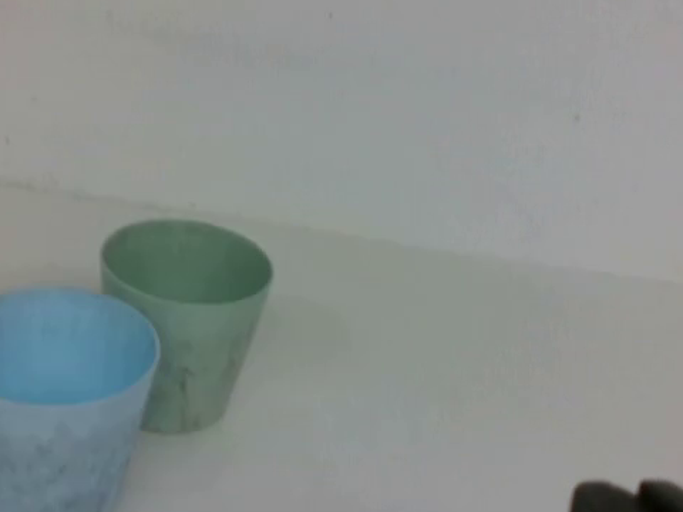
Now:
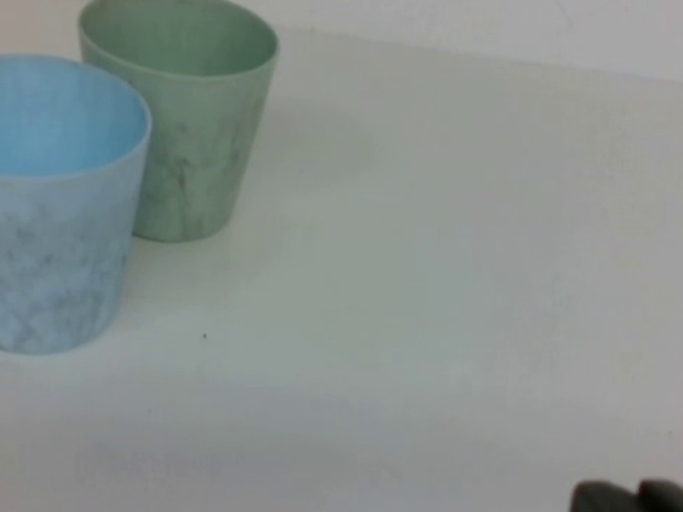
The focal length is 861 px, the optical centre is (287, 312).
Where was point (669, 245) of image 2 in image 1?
[626, 444]
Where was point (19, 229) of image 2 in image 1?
[39, 447]
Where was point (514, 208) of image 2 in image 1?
[483, 405]
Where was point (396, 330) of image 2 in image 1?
out of view
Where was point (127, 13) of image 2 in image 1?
[142, 238]
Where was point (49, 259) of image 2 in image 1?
[62, 471]
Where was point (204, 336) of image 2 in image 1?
out of view
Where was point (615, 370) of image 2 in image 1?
out of view
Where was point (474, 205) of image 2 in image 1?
[447, 401]
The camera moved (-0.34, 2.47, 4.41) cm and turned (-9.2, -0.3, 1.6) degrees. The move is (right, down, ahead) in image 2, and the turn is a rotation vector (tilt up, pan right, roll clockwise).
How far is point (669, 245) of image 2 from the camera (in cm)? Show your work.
Same point in image 1: (626, 444)
Lens distortion: small
With the camera's turn undone = (626, 444) rotated by (9.2, 0.3, -1.6) degrees = (629, 295)
Disparity in y = 295 − 245 = 50 px
Pixels from centre = 295 − 312 = -17 px
Depth = (focal length × move down − pixels from centre × move ahead) / disparity = (861 × 2.47 − (-17) × 4.41) / 50 = (2126.67 − (-74.97)) / 50 = 2201.64 / 50 = 44.0 cm
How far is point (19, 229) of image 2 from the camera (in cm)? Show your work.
Same point in image 1: (39, 447)
Lens distortion: small
With the camera's turn undone = (39, 447) rotated by (9.2, 0.3, -1.6) degrees = (49, 314)
Disparity in y = 314 − 229 = 85 px
Pixels from centre = 314 − 312 = 2 px
Depth = (focal length × move down − pixels from centre × move ahead) / disparity = (861 × 2.47 − 2 × 4.41) / 85 = (2126.67 − 8.82) / 85 = 2117.85 / 85 = 24.9 cm
